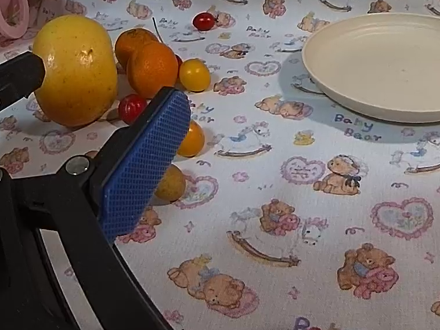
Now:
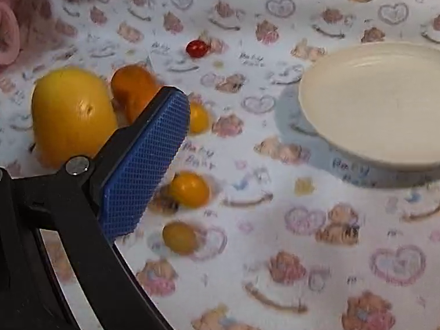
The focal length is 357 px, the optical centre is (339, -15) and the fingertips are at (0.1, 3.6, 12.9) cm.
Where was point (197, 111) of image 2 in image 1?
[200, 72]
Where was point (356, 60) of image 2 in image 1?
[362, 30]
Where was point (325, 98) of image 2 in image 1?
[330, 63]
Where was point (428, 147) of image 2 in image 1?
[435, 107]
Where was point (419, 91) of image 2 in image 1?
[426, 58]
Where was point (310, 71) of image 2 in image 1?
[315, 38]
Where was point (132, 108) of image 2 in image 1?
[134, 62]
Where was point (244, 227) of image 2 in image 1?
[237, 176]
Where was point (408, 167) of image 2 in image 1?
[414, 122]
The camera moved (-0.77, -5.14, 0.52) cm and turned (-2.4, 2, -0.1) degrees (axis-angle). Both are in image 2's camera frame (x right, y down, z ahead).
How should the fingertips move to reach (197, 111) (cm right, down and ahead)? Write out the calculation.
In image 1: (200, 72)
Lens distortion: too large to triangulate
Estimated depth ≈ 28.8 cm
Right of the camera ≈ -12.7 cm
Down from the camera ≈ 11.3 cm
From the fingertips = (right, down, depth) − fingertips = (-12.7, 11.3, 28.8) − (0.1, 3.6, 12.9) = (-12.8, 7.7, 15.9) cm
Between the fingers? no
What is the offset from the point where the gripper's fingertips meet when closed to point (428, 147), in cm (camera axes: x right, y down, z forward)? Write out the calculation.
In image 1: (435, 107)
Lens distortion: too large to triangulate
Estimated depth ≈ 27.9 cm
Right of the camera ≈ 7.6 cm
Down from the camera ≈ 13.9 cm
From the fingertips = (right, down, depth) − fingertips = (7.6, 13.9, 27.9) − (0.1, 3.6, 12.9) = (7.5, 10.3, 15.0) cm
Between the fingers? no
